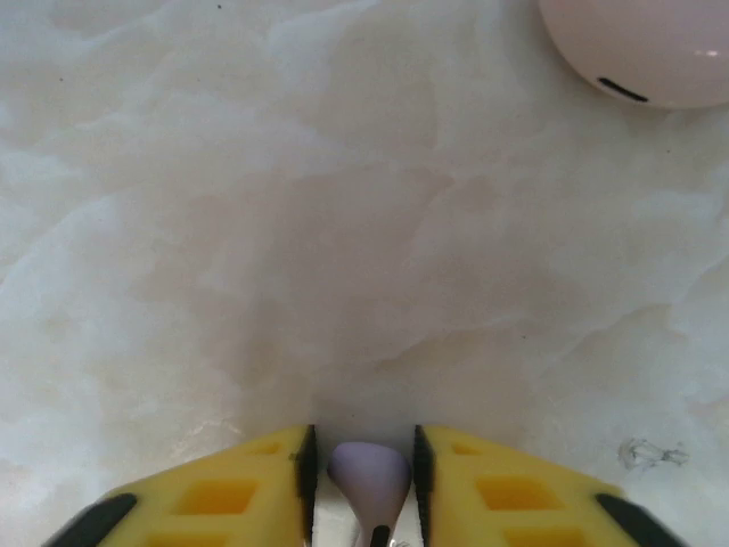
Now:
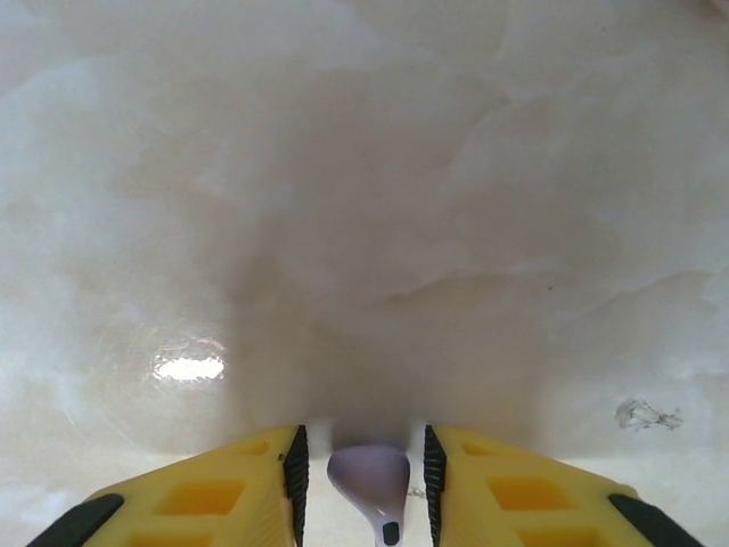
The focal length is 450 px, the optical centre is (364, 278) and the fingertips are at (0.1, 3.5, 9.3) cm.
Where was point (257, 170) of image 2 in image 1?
[251, 265]
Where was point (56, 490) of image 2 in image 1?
out of view
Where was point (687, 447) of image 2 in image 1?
[699, 482]
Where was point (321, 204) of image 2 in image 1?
[308, 287]
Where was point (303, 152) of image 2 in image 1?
[288, 245]
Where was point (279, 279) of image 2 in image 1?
[278, 358]
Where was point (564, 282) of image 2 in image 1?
[535, 329]
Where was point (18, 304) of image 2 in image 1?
[52, 408]
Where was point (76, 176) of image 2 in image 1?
[101, 288]
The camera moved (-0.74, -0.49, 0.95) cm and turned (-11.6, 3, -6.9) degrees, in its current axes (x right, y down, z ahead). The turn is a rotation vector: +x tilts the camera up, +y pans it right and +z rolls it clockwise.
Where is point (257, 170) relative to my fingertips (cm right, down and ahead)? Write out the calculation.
Match in image 1: (251, 265)
Lens distortion: small
Without the rotation = (251, 265) rotated by (11.6, -3, 6.9) degrees = (230, 156)
Shift in x = 230 - 257 = -27 px
Pixels from centre = 230 - 364 = -134 px
Depth = (focal length × move right - pixels from centre × move ahead) / shift = (450 × (-0.74) - (-134) × 0.95) / (-27) = (-333 - (-127.3)) / (-27) = -205.7 / (-27) = 7.6 cm
Right of the camera = (x - centre x) × depth / focal length = (257 - 364) × 7.6 / 450 = -1.8 cm
Down from the camera = (y - centre y) × depth / focal length = (170 - 278) × 7.6 / 450 = -1.8 cm
From the fingertips = (right, down, depth) - fingertips = (-1.8, -1.8, 7.6) - (0.1, 3.5, 9.3) = (-1.9, -5.3, -1.7) cm
Between the fingers? no
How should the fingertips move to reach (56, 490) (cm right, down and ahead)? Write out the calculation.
Match in image 1: out of view, so can't triangulate
Estimated depth ≈ 10.0 cm
Right of the camera ≈ -7.0 cm
Down from the camera ≈ 4.8 cm
From the fingertips = (right, down, depth) - fingertips = (-7.0, 4.8, 10.0) - (0.1, 3.5, 9.3) = (-7.1, 1.3, 0.7) cm
Between the fingers? no
